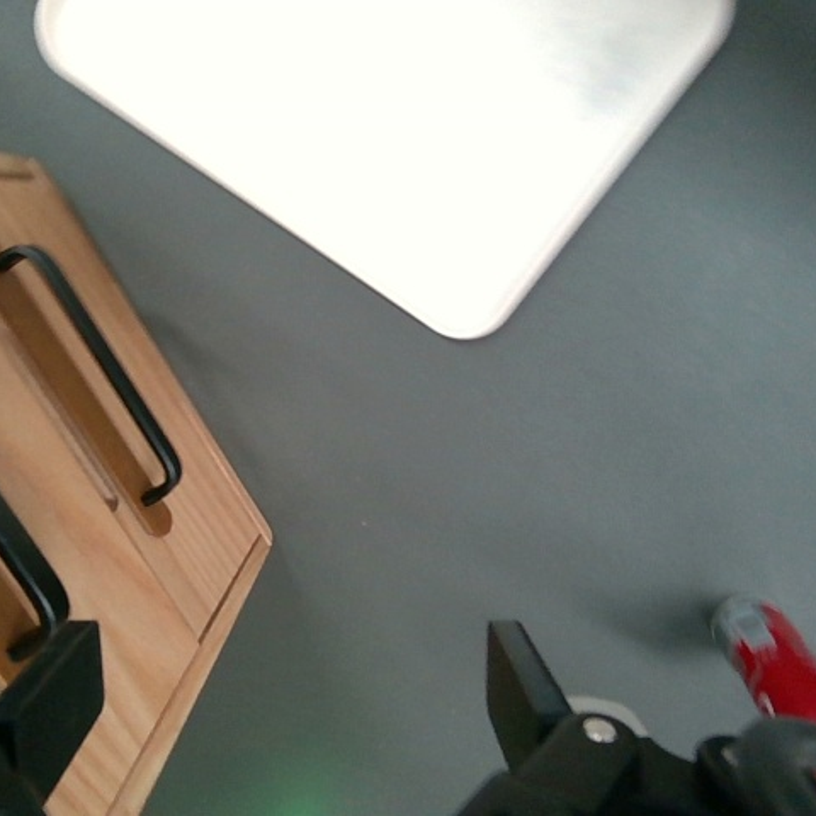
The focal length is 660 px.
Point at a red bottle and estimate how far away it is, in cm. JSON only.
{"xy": [789, 655], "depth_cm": 44.0}
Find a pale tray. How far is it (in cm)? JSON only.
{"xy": [403, 118], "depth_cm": 43.5}
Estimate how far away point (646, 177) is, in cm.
42.3
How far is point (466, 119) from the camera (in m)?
0.429
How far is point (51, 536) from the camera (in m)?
0.315
